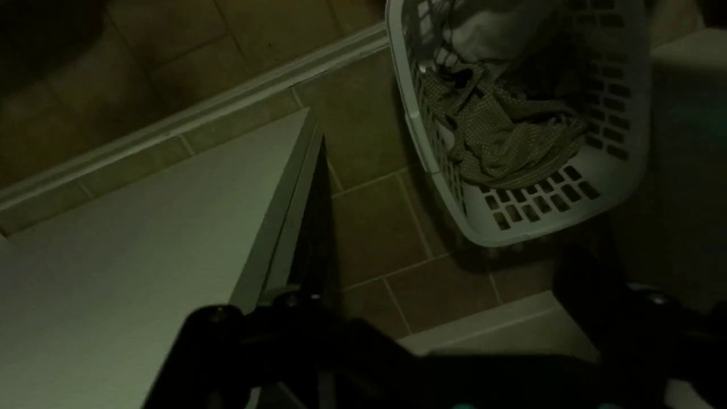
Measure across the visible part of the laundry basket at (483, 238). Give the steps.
Real span ≈ 47.7 cm
Edge pixels: (406, 123), (650, 123)
Span in the image = 650 - 406 = 244 px
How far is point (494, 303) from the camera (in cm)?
135.3
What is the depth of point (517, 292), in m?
1.334
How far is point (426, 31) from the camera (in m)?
0.905
